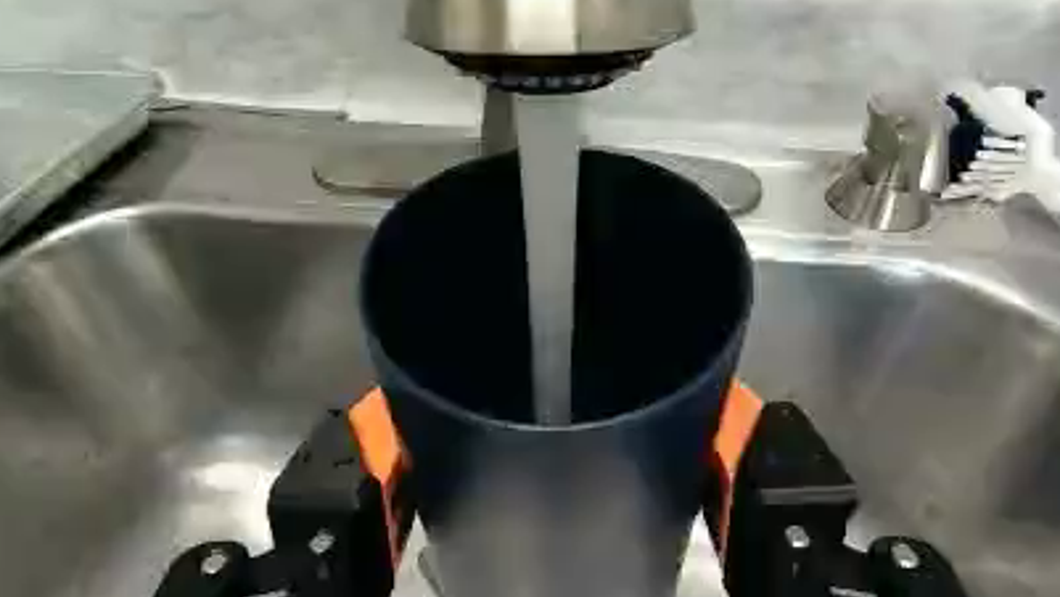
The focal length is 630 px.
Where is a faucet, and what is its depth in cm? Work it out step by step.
Location: (884, 188)
Edge pixels: (869, 225), (928, 95)
Size in the image = √((928 - 869)² + (225 - 95)²) = 143 px
Real size ≈ 7.0 cm
Distance = focal length · real size / size in the image = 630 · 7.0 / 143 = 30.8 cm
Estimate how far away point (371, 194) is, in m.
0.362
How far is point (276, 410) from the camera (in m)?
0.430
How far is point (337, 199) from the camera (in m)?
0.361
